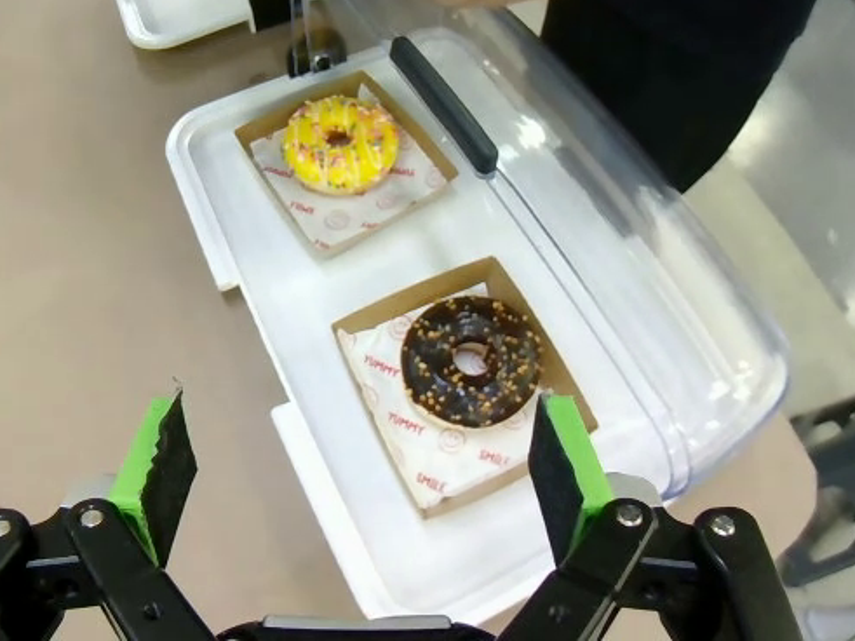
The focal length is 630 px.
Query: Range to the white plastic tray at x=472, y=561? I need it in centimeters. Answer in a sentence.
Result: From where the picture was taken, the white plastic tray at x=472, y=561 is about 35.9 cm away.
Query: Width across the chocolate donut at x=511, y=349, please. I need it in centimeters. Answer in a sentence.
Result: The true width of the chocolate donut at x=511, y=349 is 9.2 cm.
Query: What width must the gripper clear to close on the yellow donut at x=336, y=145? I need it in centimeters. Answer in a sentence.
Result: Side to side, the width of the yellow donut at x=336, y=145 is about 9.3 cm.
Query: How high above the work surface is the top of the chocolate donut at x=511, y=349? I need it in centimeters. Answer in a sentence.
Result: Measured up from the work surface, the highest point of the chocolate donut at x=511, y=349 is at 3.8 cm.
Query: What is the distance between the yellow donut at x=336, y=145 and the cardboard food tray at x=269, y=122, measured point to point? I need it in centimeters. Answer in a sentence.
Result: From the yellow donut at x=336, y=145 to the cardboard food tray at x=269, y=122 it is 6.9 cm.
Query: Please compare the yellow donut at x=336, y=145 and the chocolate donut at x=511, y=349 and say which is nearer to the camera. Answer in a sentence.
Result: Of the yellow donut at x=336, y=145 and the chocolate donut at x=511, y=349, the one in front from the camera's view is the chocolate donut.
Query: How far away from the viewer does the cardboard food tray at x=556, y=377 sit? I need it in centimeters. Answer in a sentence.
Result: The distance between the lens and the cardboard food tray at x=556, y=377 is 39.6 cm.
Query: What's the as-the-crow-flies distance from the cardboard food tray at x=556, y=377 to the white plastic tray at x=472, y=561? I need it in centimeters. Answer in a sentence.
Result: The white plastic tray at x=472, y=561 lies at a distance from the cardboard food tray at x=556, y=377 of about 13.3 cm.
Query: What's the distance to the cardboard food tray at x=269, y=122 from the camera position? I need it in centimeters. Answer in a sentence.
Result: The cardboard food tray at x=269, y=122 is at a depth of 53.0 cm.
